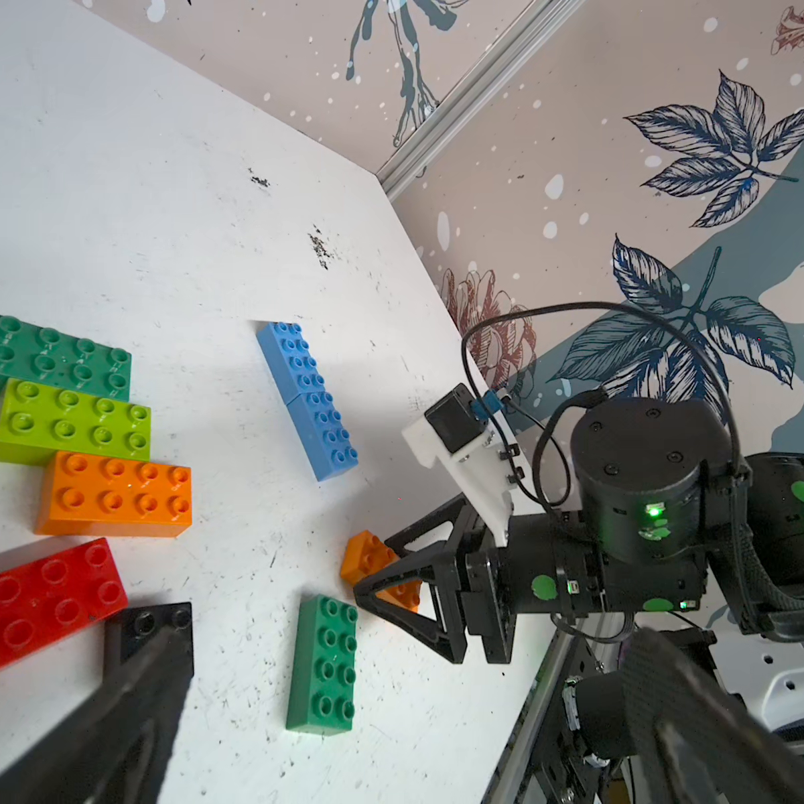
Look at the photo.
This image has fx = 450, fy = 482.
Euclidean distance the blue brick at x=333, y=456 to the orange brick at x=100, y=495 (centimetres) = 16
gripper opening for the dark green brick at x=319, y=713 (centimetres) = 3
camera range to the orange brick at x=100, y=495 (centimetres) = 21
